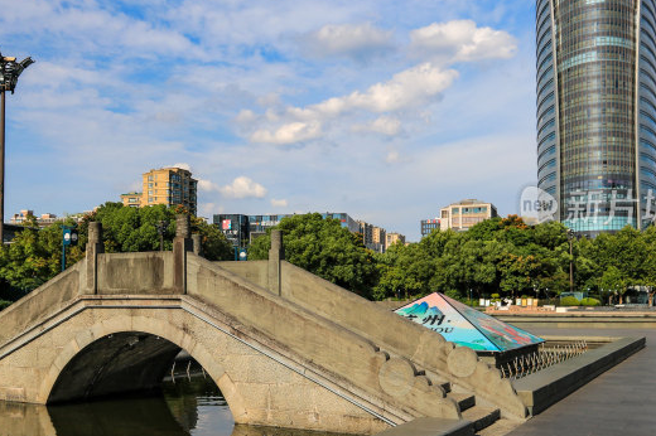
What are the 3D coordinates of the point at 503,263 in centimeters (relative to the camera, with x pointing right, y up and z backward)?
(1684, -442, -6574)

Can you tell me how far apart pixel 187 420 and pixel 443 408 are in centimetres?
804

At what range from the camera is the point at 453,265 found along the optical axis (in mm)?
66331

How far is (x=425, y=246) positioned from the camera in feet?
241

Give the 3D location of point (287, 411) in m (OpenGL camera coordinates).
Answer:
(-0.87, -4.07, -14.21)

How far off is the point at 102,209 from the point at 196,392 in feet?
199

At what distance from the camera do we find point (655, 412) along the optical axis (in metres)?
13.0

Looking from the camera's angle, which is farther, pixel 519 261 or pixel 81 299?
pixel 519 261

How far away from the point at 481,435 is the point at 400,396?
5.92 ft

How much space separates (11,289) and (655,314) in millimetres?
43951

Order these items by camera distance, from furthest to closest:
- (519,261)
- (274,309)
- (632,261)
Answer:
(632,261) > (519,261) > (274,309)

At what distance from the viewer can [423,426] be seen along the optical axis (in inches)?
376

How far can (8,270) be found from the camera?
39.3 m

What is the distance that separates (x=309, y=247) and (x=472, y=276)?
16005 mm

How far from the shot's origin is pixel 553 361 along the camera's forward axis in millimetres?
23909

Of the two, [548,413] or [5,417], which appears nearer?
[548,413]

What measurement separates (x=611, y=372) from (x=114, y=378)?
14.5 metres

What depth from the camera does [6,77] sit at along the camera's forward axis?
110 feet

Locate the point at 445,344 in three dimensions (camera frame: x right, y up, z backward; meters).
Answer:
(2.48, -2.68, -14.42)

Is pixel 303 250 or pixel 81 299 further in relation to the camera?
pixel 303 250

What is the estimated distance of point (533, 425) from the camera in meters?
12.0

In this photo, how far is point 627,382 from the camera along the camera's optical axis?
17338 mm

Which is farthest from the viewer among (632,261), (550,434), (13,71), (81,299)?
(632,261)
